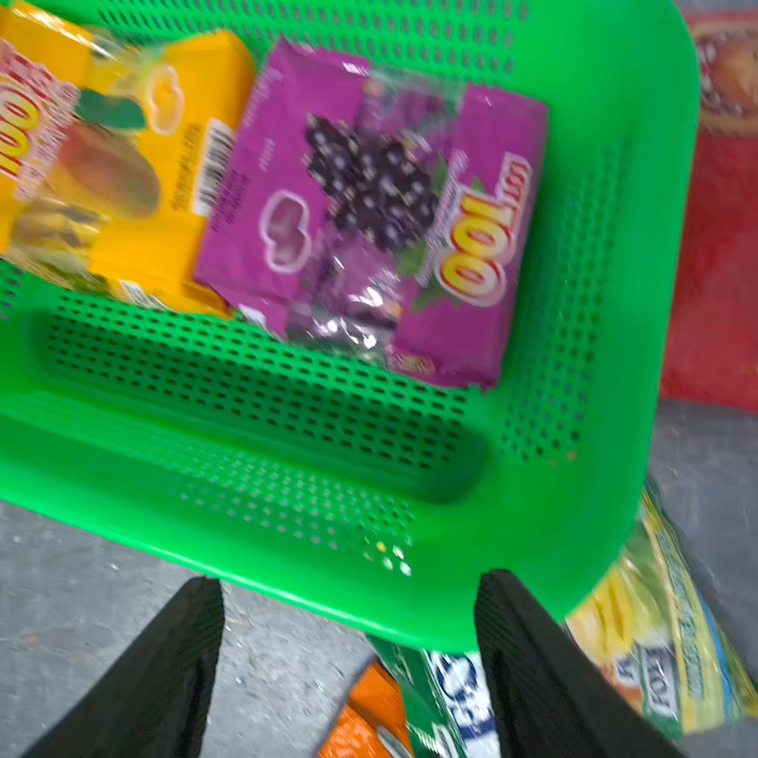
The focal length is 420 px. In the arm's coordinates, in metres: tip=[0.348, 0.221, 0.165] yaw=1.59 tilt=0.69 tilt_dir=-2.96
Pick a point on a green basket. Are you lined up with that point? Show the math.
Green basket: pixel (338, 485)
Spot straight below the gripper: (373, 556)
Error right in the image ≈ -0.025 m
Error up in the image ≈ 0.020 m
Image right, in the arm's axes = (cos(yaw), sin(yaw)) = (cos(1.59), sin(1.59)) = (-0.019, 1.000)
Image up, in the arm's axes = (-sin(yaw), cos(yaw)) = (-1.000, -0.019)
Move = error right × image right + error up × image up = -0.025 × (-0.019, 1.000) + 0.020 × (-1.000, -0.019) = (-0.020, -0.025) m
New position = tip + move = (0.348, 0.221) + (-0.020, -0.025) = (0.328, 0.196) m
Length of the move = √((-0.020)² + (-0.025)²) = 0.032 m
Lined up (within 0.02 m)? 0.032 ≥ 0.02, so no
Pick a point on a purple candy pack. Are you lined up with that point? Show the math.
Purple candy pack: pixel (364, 240)
Spot straight below the gripper: (373, 556)
Error right in the image ≈ -0.007 m
Error up in the image ≈ 0.130 m
Image right, in the arm's axes = (cos(yaw), sin(yaw)) = (cos(1.59), sin(1.59)) = (-0.019, 1.000)
Image up, in the arm's axes = (-sin(yaw), cos(yaw)) = (-1.000, -0.019)
Move = error right × image right + error up × image up = -0.007 × (-0.019, 1.000) + 0.130 × (-1.000, -0.019) = (-0.130, -0.009) m
New position = tip + move = (0.348, 0.221) + (-0.130, -0.009) = (0.218, 0.212) m
Length of the move = √((-0.130)² + (-0.009)²) = 0.130 m
Lined up (within 0.02 m)? 0.130 ≥ 0.02, so no
